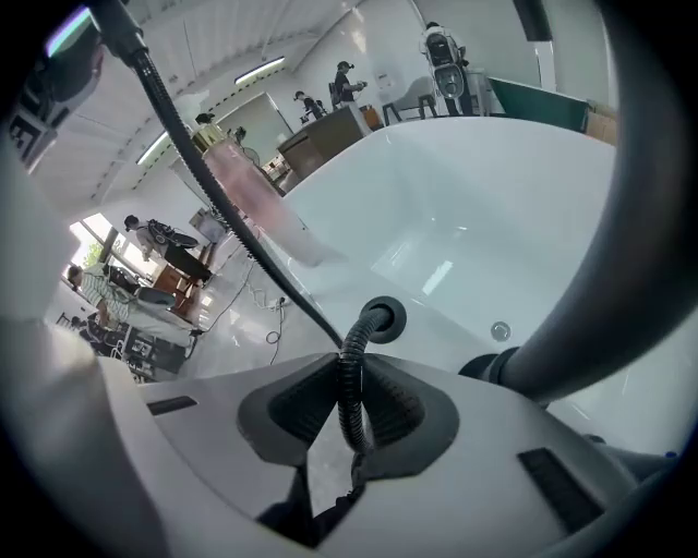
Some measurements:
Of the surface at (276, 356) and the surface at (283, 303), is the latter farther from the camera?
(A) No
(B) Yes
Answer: B
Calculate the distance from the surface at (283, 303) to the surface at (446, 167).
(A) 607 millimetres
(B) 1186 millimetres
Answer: B
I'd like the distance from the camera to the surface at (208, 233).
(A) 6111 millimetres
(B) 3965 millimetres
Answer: B
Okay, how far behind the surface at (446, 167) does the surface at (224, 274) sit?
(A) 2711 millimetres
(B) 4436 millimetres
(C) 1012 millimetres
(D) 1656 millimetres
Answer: D
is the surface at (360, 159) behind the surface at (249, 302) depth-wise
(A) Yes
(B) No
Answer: B
